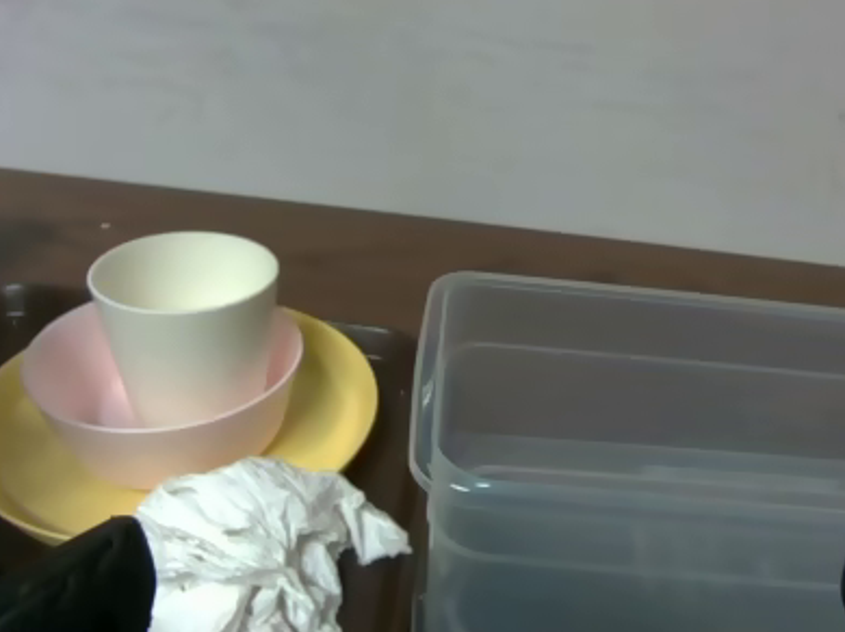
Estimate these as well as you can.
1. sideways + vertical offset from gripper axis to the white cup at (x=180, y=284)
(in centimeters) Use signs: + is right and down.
(-14.1, 4.7)
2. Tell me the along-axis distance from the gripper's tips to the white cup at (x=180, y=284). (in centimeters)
22.7
